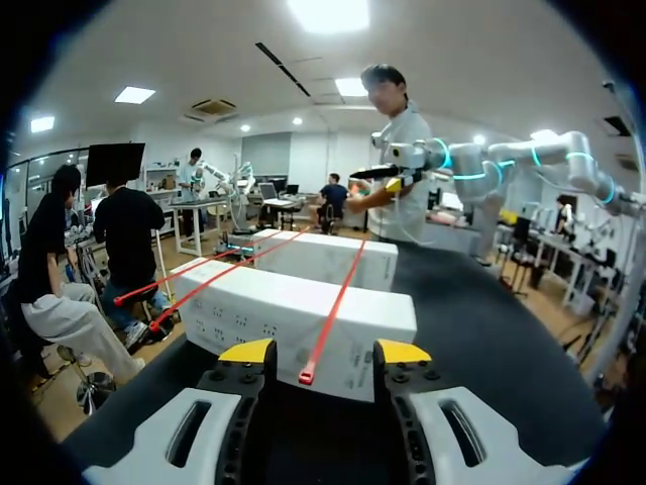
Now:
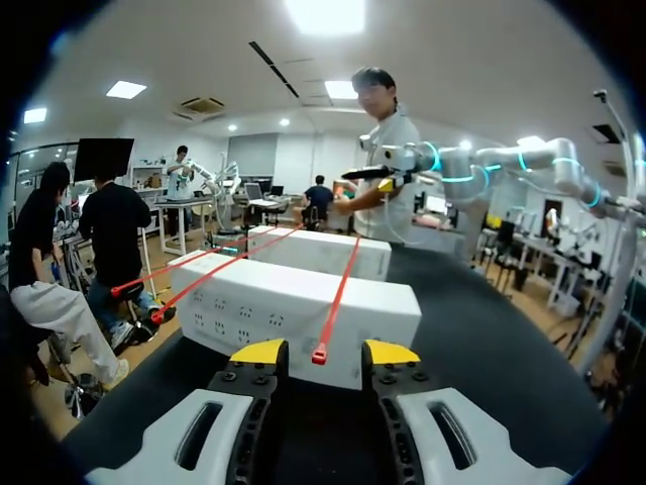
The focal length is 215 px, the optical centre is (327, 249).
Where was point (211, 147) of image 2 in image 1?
[225, 147]
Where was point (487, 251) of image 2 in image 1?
[503, 248]
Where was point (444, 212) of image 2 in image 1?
[460, 209]
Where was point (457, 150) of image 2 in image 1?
[468, 146]
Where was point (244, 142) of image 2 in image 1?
[258, 142]
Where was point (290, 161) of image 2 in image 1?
[304, 159]
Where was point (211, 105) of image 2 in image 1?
[222, 106]
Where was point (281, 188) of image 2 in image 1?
[296, 187]
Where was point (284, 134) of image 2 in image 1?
[297, 133]
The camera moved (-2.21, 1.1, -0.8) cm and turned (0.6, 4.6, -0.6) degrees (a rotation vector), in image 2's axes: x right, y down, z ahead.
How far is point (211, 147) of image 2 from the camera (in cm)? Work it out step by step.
Same point in image 1: (225, 147)
Lens distortion: too large to triangulate
Depth ≈ 473.6 cm
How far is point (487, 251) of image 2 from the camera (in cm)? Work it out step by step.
Same point in image 1: (503, 248)
Lens distortion: too large to triangulate
Depth ≈ 327.6 cm
